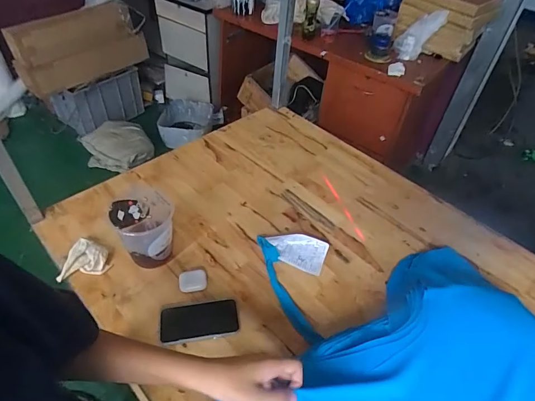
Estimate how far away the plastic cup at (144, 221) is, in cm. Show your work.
Opposite edges: (140, 184), (141, 266)
Physical span across the view ~ 16.2 cm
Span in the image = sqrt((141 - 140)**2 + (266 - 184)**2) = 82 px
Focal length ~ 370 px
Distance from the camera = focal length * physical span / span in the image = 370 * 16.2 / 82 = 73.1 cm
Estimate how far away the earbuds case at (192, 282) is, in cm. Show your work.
Opposite edges: (178, 281), (207, 281)
Physical span across the view ~ 5.8 cm
Span in the image = 207 - 178 = 29 px
Distance from the camera = focal length * physical span / span in the image = 370 * 5.8 / 29 = 74.0 cm
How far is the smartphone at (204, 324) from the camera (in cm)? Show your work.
Opposite edges: (159, 327), (238, 314)
Physical span across the view ~ 14.6 cm
Span in the image = sqrt((238 - 159)**2 + (327 - 314)**2) = 80 px
Distance from the camera = focal length * physical span / span in the image = 370 * 14.6 / 80 = 67.5 cm
